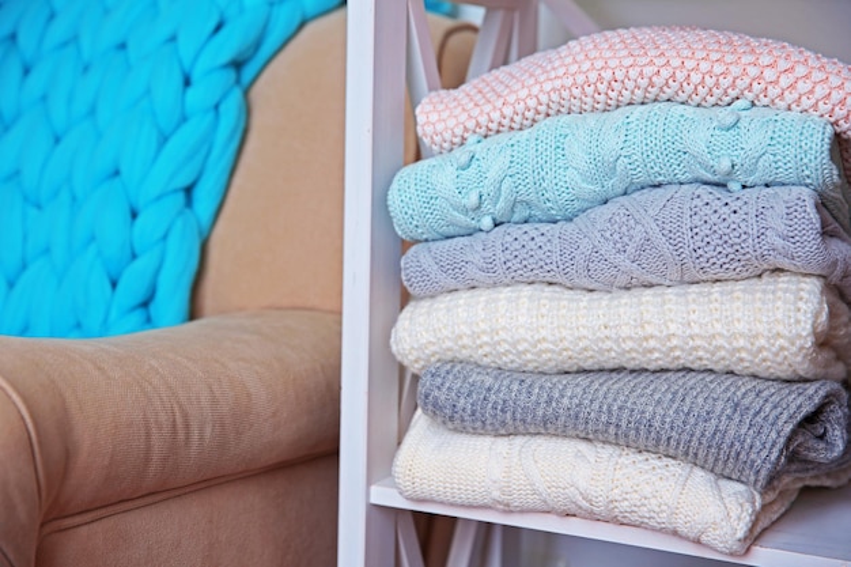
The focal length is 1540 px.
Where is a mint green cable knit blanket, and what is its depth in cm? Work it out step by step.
Position in the image: (612, 166)
Edge pixels: (388, 195), (832, 138)
Apparent span = √((832 − 388)² + (195 − 138)²) = 448 px
Real span ≈ 34.0 cm
Depth = focal length × real span / apparent span = 1540 × 34.0 / 448 = 116.9 cm
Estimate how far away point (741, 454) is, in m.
1.080
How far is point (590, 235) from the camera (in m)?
1.167
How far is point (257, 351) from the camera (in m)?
1.342
